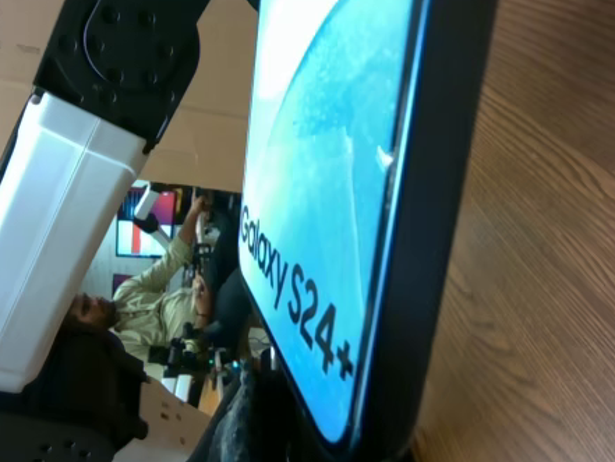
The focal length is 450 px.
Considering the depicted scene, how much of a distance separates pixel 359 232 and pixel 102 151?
0.641 feet

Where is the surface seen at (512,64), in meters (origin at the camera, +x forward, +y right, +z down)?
(0.424, 0.189, -0.154)

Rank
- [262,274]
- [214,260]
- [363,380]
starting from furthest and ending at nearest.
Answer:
[214,260], [262,274], [363,380]

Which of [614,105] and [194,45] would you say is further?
[614,105]

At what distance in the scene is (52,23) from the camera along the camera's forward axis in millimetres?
641

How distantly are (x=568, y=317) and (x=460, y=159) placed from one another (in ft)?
1.19

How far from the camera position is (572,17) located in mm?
365

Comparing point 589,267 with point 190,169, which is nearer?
point 589,267

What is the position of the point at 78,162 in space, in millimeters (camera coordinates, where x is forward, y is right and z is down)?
(211, -109, -33)

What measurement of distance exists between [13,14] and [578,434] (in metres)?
0.82

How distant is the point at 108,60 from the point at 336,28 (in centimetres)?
16.3

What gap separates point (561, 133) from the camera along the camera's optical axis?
0.37 meters

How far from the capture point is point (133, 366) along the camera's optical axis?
1.161 feet

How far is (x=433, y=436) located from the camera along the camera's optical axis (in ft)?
1.62

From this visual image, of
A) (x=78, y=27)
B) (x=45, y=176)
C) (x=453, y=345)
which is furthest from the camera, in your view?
(x=453, y=345)

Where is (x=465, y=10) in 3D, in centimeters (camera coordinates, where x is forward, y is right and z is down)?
(4.1, 1.4, -2.0)

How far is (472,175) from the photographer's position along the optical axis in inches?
18.42

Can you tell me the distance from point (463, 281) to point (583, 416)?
6.45 inches

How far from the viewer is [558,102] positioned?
0.37 meters

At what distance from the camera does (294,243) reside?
0.07 meters

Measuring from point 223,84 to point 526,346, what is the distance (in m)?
0.61

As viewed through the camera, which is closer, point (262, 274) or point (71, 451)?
point (262, 274)

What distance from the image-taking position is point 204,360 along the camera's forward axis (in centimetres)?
194.8
